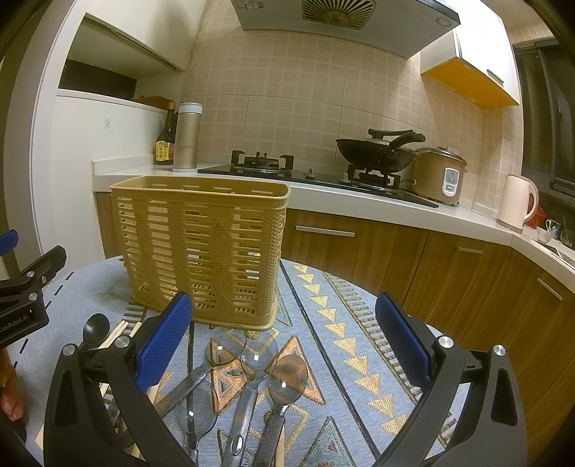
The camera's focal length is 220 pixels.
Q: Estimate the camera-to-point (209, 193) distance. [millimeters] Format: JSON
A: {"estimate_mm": 170}
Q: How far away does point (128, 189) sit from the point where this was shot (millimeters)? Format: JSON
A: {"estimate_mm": 172}
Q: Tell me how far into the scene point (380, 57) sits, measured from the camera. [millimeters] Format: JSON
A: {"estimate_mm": 822}
